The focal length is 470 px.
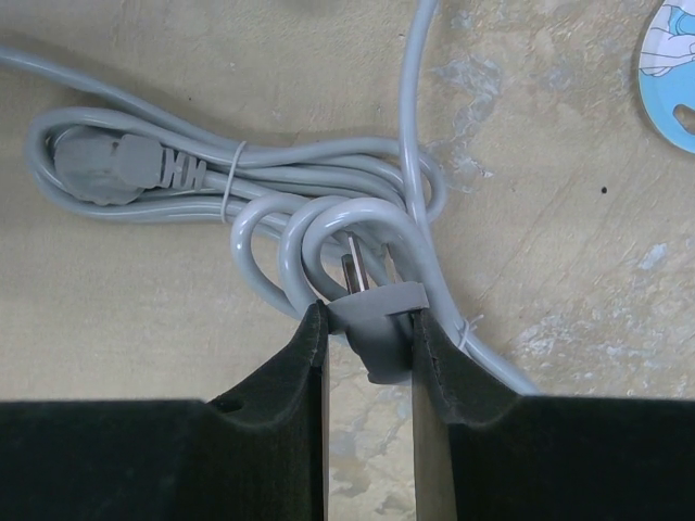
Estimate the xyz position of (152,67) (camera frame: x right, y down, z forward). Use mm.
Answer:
(-85, -85, 214)

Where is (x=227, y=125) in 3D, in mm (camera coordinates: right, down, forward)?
(-54, -61, 219)

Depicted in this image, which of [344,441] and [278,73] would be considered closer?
[278,73]

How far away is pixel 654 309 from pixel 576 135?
0.329ft

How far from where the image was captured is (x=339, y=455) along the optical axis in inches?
10.49

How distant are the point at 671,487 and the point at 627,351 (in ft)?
0.805

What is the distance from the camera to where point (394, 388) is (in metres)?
0.252

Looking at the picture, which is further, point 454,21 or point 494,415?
point 454,21

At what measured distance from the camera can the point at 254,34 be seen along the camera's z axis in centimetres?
20.7

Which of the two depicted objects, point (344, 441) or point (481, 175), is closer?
point (481, 175)

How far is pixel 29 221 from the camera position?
0.238 metres

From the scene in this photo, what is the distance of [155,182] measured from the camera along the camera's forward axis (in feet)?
0.650

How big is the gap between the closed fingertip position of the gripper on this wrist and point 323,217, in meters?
0.035

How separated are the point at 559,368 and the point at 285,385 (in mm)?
203

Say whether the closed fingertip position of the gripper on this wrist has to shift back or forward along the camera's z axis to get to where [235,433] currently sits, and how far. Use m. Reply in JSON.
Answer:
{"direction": "back", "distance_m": 0.105}

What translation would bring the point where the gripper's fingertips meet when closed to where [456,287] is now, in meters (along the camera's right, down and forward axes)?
(0.046, -0.004, 0.084)

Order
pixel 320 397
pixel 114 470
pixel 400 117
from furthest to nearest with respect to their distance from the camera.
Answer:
1. pixel 400 117
2. pixel 320 397
3. pixel 114 470

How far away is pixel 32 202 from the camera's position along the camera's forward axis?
0.772ft

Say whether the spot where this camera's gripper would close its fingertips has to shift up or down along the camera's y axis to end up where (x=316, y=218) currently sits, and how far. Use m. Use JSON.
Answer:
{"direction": "up", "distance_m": 0.031}

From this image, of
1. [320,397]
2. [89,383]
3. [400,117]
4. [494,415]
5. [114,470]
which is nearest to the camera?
[114,470]

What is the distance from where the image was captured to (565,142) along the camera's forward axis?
0.210 metres

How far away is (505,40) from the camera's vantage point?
7.89 inches

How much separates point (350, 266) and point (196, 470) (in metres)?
0.119

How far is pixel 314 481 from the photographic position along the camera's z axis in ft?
0.291

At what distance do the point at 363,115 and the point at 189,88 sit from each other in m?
0.078

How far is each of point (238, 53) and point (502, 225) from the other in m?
0.143

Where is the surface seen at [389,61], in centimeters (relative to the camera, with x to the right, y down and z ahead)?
(1.9, -8.7, 20.6)
